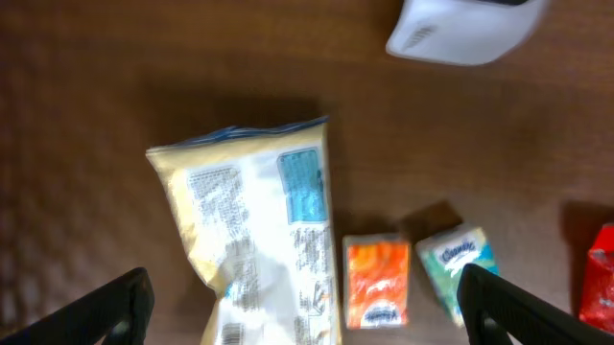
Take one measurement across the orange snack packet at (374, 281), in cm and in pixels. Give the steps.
True span ≈ 5.3 cm
Edge pixels: (345, 282), (408, 280)
Span in the image = √((408 − 345)² + (282 − 280)²) = 63 px
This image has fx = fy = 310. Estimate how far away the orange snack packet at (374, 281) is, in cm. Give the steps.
Distance = focal length × true span / span in the image = 310 × 5.3 / 63 = 26.1 cm
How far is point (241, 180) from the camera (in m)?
0.233
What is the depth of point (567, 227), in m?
0.287
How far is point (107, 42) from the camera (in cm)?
26.5
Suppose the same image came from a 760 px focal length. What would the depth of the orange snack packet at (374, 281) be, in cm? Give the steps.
Distance = focal length × true span / span in the image = 760 × 5.3 / 63 = 63.9 cm
